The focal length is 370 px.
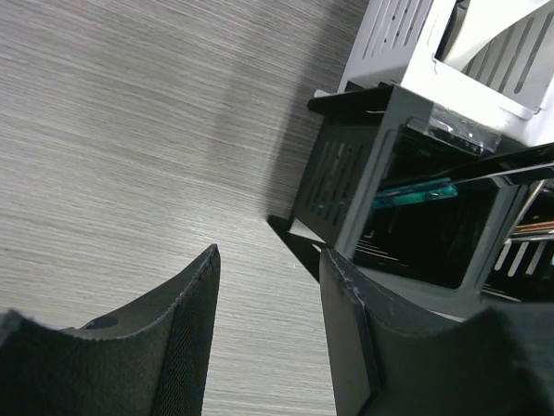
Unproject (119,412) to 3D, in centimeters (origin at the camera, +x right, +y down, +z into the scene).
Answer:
(-2.5, 3.3, 5.8)

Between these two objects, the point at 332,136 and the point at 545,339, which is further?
the point at 332,136

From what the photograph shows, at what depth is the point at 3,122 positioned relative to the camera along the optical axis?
0.248m

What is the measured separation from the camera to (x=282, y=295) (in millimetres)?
329

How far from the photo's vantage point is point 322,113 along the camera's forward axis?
11.38 inches

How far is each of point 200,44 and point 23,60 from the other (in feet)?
0.388

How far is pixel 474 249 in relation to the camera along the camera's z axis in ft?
0.665

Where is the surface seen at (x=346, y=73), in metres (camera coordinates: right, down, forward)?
(0.054, -0.103, 0.280)

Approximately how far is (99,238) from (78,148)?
0.069 meters

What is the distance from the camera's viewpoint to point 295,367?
35.0 centimetres

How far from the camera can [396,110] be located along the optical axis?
17.4 cm

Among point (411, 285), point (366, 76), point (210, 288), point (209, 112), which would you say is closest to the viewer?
point (210, 288)

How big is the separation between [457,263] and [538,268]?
89 millimetres

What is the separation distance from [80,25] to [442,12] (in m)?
0.228

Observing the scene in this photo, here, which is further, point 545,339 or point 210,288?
point 210,288

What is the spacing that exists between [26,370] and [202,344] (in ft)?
0.254

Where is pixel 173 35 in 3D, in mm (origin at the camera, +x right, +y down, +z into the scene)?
(-75, -124, 262)

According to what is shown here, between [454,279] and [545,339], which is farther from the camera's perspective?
[454,279]

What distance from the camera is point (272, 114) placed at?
291 millimetres

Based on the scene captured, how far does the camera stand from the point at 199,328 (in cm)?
10.6

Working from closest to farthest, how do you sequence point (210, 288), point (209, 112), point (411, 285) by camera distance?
point (210, 288) → point (411, 285) → point (209, 112)

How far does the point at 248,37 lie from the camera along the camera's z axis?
274mm

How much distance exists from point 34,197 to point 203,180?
121 millimetres
